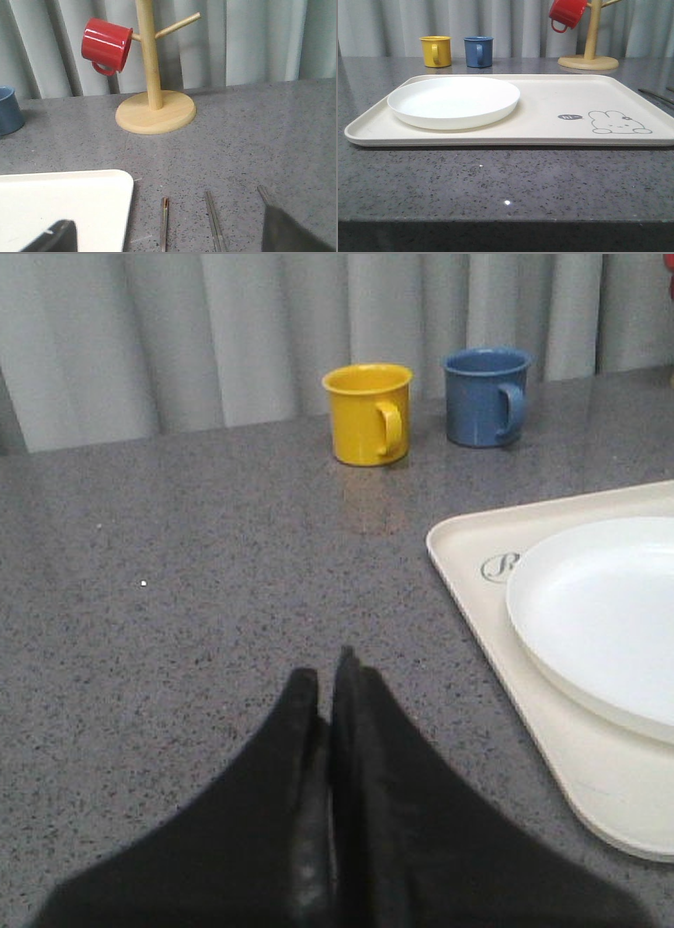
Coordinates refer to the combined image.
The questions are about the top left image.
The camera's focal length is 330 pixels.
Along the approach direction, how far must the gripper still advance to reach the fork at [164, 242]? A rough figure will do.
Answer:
21cm
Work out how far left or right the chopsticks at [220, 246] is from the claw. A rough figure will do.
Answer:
right 5cm
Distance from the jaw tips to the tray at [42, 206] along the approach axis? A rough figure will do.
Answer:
27cm
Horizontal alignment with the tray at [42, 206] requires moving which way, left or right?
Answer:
left
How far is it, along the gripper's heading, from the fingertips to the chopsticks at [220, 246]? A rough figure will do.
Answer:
20cm
